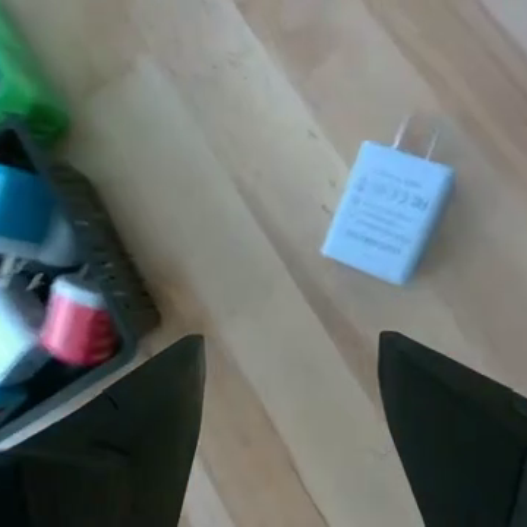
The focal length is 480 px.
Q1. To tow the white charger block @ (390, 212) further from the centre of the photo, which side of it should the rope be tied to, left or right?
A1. right

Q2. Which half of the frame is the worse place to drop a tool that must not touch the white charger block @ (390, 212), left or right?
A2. right

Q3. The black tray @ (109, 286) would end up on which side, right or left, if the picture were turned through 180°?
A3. right

